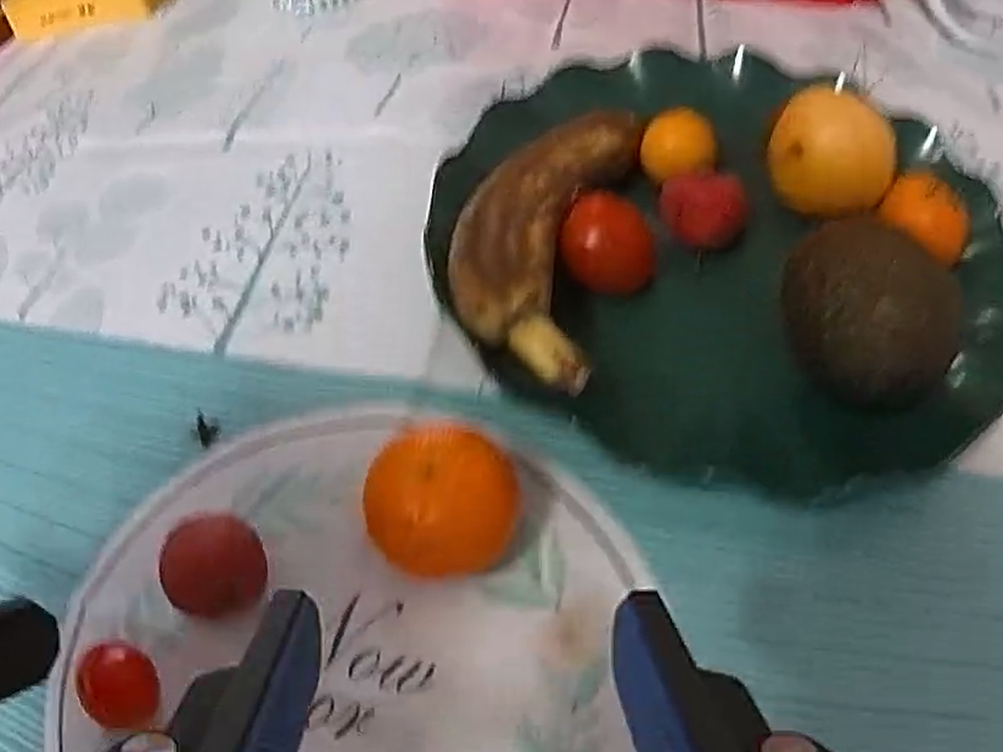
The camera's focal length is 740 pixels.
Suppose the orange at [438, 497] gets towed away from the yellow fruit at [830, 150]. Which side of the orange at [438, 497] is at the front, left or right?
Left.

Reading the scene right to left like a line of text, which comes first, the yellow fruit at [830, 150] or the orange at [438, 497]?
The yellow fruit.

